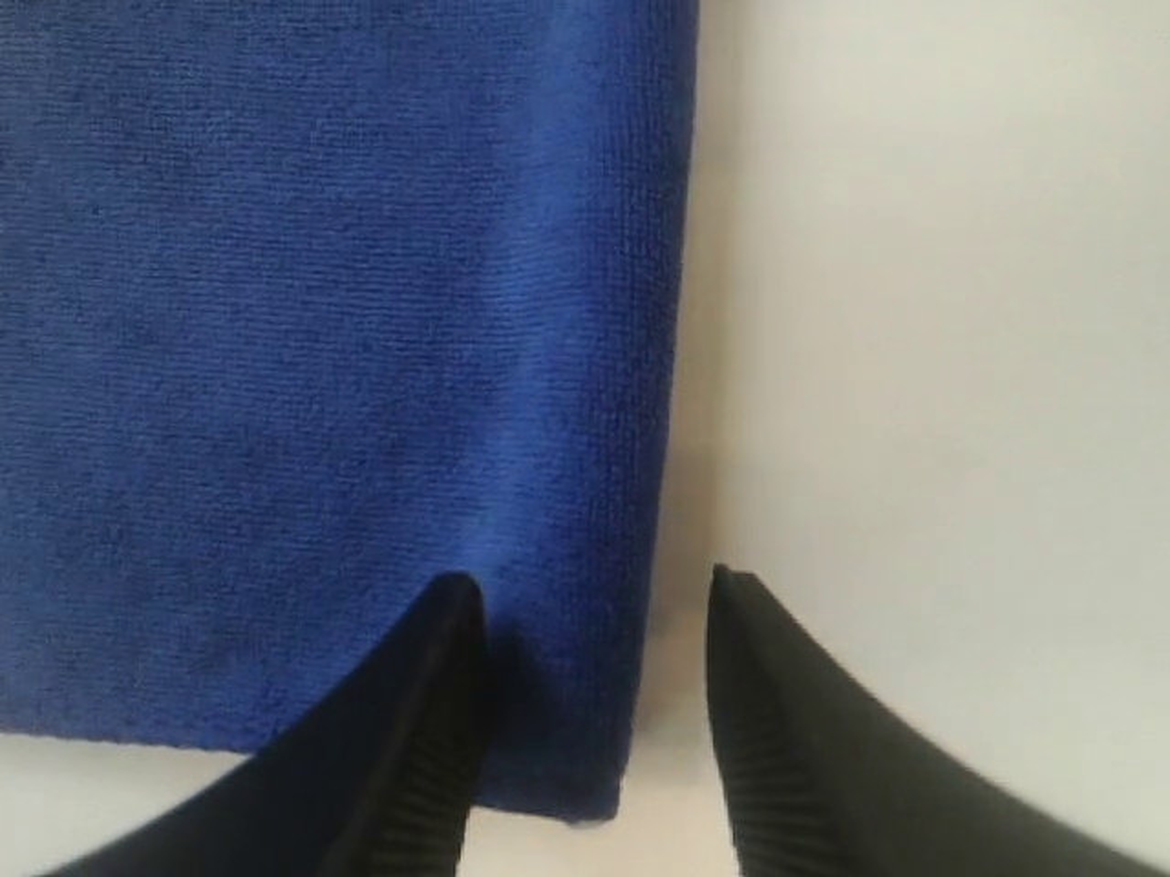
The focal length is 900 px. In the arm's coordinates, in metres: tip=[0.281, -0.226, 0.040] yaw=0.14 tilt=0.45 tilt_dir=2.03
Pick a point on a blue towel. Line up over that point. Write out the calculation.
Blue towel: at (339, 254)
Where the gripper would land: (594, 637)
Offset right in the picture ≈ -0.043 m
Offset up in the picture ≈ 0.056 m
Picture right, in the arm's axes = (cos(yaw), sin(yaw)) = (cos(0.14), sin(0.14)) = (0.990, 0.140)
Picture up, in the arm's axes = (-sin(yaw), cos(yaw)) = (-0.140, 0.990)
Move = offset right × picture right + offset up × picture up = -0.043 × (0.990, 0.140) + 0.056 × (-0.140, 0.990) = (-0.050, 0.049) m
Goal = tip + move = (0.281, -0.226) + (-0.050, 0.049) = (0.231, -0.177) m
Length of the move = √((-0.050)² + 0.049²) = 0.070 m
Lined up before moving (within 0.02 m)? 0.070 ≥ 0.02, so no
